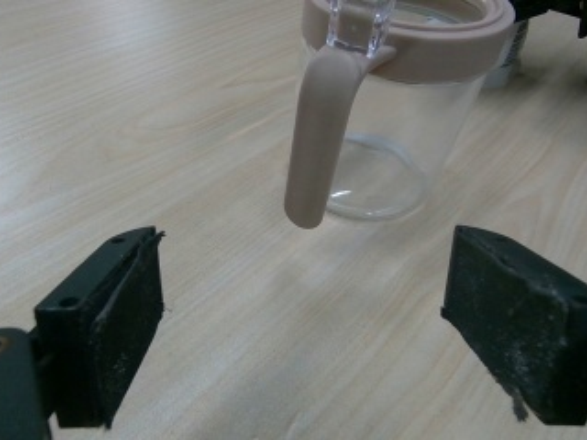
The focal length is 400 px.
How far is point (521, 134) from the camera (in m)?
0.260
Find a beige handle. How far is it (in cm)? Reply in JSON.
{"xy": [340, 68], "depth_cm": 12.1}
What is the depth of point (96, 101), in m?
0.255
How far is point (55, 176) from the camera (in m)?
0.205
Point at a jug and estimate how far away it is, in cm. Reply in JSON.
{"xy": [426, 43], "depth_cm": 12.9}
